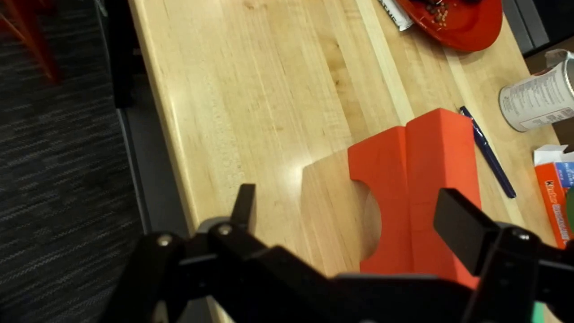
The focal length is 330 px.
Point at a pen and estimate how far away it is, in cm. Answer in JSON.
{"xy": [489, 155], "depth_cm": 44.2}
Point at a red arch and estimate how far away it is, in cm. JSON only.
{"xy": [394, 192], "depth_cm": 28.6}
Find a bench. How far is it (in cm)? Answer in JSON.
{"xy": [269, 98], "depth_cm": 33.5}
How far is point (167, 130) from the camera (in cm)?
29.3
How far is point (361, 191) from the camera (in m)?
0.35
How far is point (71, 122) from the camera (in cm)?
118.8
